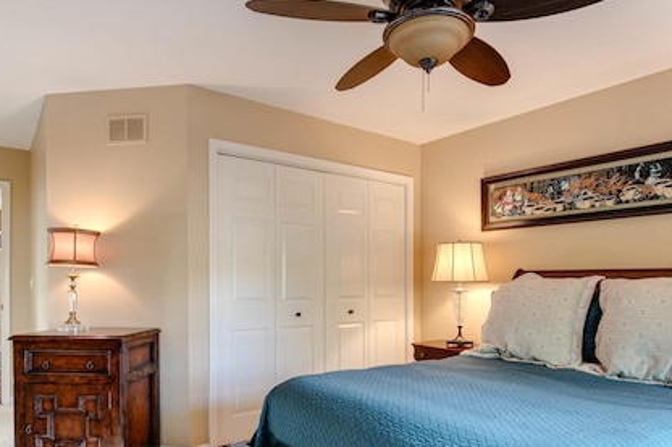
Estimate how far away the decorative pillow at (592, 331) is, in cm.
253.1
